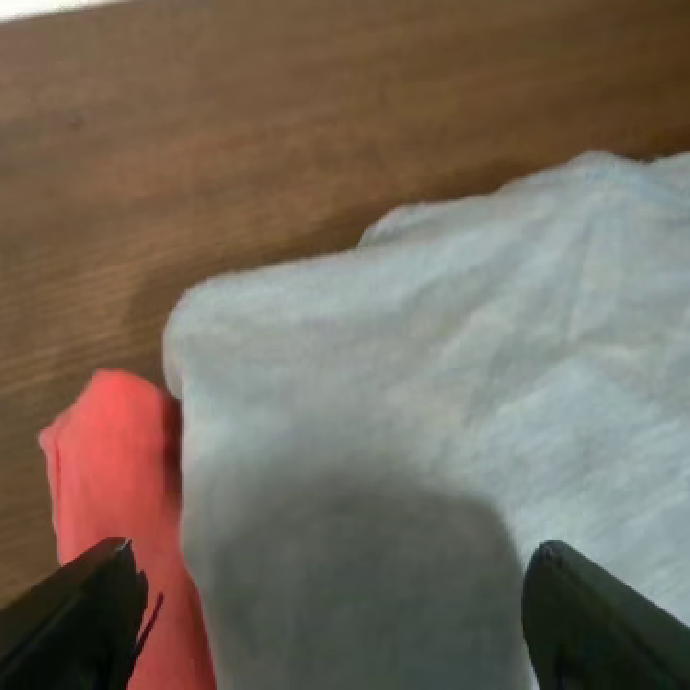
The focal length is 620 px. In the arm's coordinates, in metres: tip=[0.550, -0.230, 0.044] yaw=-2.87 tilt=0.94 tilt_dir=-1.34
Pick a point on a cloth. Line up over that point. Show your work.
Cloth: pixel (612, 361)
Spot straight below the gripper: (327, 580)
Offset right in the picture: about 0.058 m
Offset up in the picture: about 0.043 m
Picture right, in the arm's axes = (cos(yaw), sin(yaw)) = (cos(-2.87), sin(-2.87)) = (-0.963, -0.268)
Picture up, in the arm's axes = (-sin(yaw), cos(yaw)) = (0.268, -0.963)
Move = offset right * picture right + offset up * picture up = 0.058 * (-0.963, -0.268) + 0.043 * (0.268, -0.963) = (-0.044, -0.057) m
Target = tip + move = (0.550, -0.230) + (-0.044, -0.057) = (0.506, -0.287) m
Distance to move = sqrt((-0.044)^2 + (-0.057)^2) = 0.072 m
Lined up to begin with (within 0.02 m)? 0.072 >= 0.02, so no
